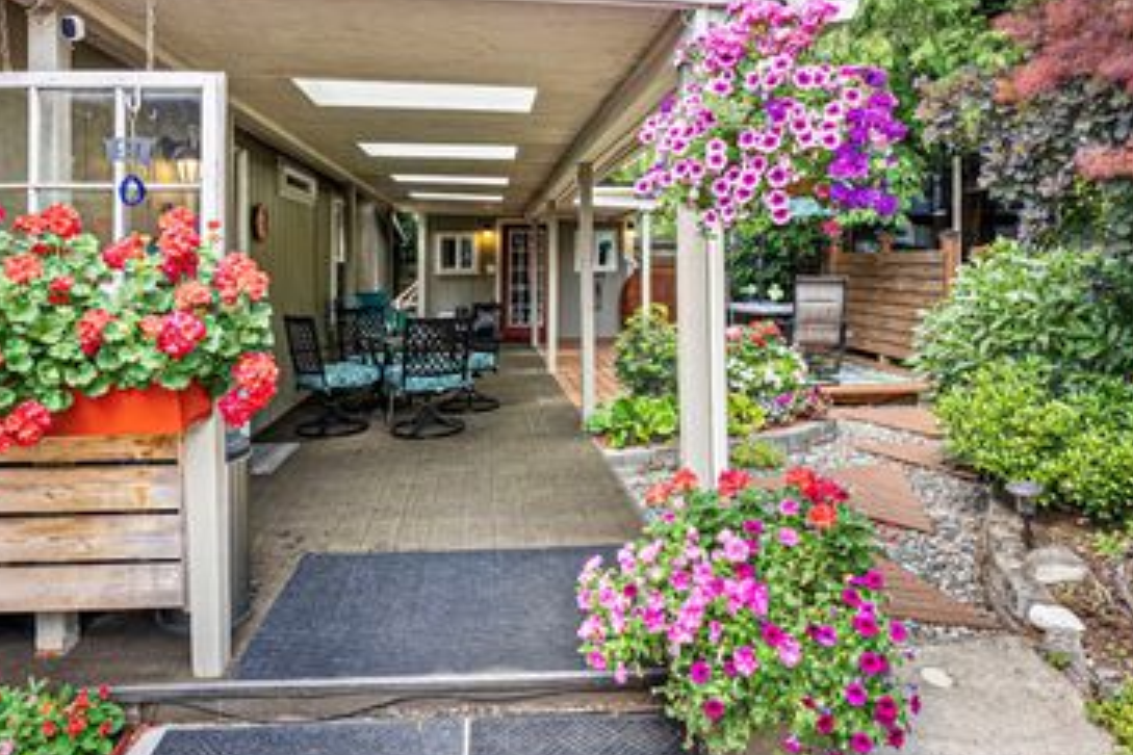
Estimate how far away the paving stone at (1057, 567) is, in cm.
287.7
